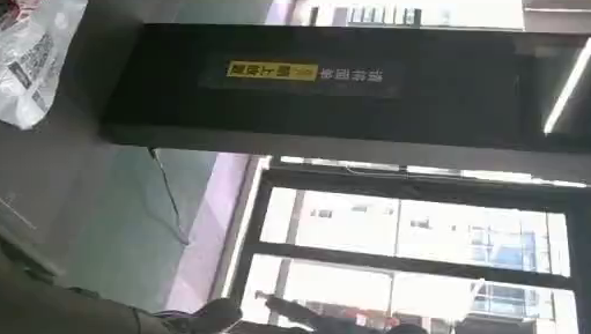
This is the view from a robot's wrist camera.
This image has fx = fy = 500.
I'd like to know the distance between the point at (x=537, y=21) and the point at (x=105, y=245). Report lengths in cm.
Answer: My estimate is 324.9 cm.
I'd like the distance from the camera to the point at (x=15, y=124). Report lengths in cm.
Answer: 38.1 cm from the camera.
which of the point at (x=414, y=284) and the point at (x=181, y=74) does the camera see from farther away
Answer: The point at (x=414, y=284) is further away.
